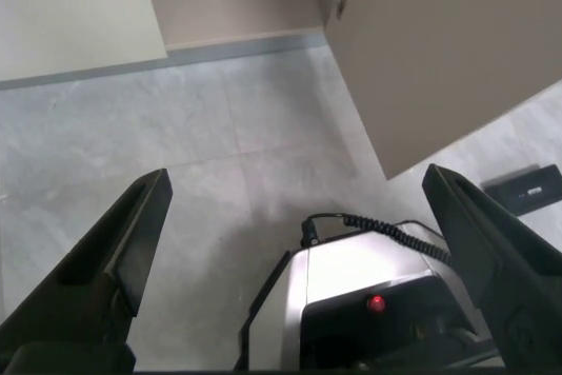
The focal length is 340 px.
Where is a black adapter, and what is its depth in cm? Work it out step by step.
Position in the image: (533, 190)
Edge pixels: (521, 175), (533, 210)
Apparent span = √((533 − 521)² + (210 − 175)²) = 37 px
True span ≈ 9.4 cm
Distance from the camera = focal length × true span ÷ apparent span = 340 × 9.4 ÷ 37 = 86.4 cm
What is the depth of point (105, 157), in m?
0.818
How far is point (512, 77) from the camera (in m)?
0.429
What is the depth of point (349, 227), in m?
0.616
